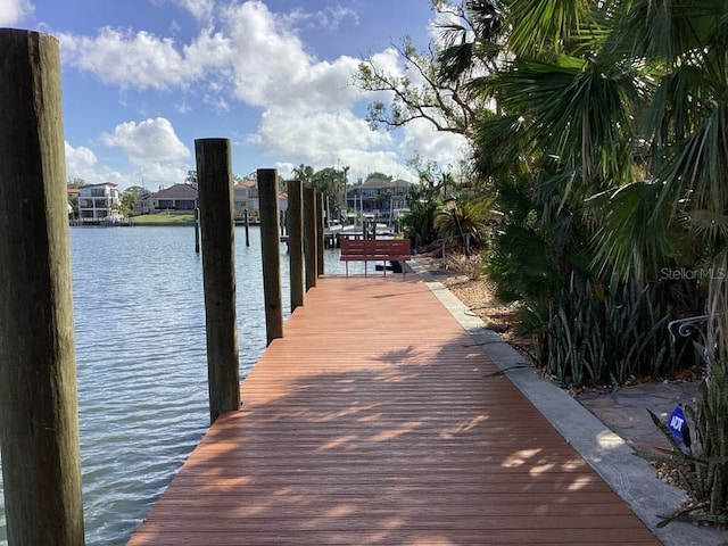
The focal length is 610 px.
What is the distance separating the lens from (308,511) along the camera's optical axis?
3301 mm

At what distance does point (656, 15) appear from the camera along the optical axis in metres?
3.12

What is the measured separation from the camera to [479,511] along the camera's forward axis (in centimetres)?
328

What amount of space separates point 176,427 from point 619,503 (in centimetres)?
454

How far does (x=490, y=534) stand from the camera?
3.05 meters

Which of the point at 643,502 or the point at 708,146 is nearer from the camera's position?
the point at 708,146

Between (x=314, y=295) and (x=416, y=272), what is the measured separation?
560 centimetres

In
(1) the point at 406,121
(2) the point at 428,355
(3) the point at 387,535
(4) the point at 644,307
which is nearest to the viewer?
(3) the point at 387,535

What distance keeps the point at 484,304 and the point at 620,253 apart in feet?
24.7

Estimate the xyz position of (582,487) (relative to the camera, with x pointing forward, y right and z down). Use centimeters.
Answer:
(353, 126, 123)

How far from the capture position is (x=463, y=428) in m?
4.63

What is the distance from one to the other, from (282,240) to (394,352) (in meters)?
43.0

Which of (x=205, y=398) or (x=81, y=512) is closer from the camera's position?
(x=81, y=512)

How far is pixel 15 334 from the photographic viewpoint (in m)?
2.24

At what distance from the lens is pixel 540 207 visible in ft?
20.8

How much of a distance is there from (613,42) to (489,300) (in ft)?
26.7

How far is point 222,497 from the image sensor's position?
3.48m

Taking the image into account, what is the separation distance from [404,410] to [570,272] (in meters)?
2.49

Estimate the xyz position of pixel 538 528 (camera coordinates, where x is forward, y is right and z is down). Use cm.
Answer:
(309, 88, 128)

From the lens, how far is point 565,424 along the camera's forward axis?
453 cm

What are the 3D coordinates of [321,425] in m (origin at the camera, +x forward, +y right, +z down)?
(4.68, -0.32, 1.16)

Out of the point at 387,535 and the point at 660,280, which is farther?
the point at 660,280

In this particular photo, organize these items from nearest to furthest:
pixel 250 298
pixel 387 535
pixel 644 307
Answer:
pixel 387 535
pixel 644 307
pixel 250 298
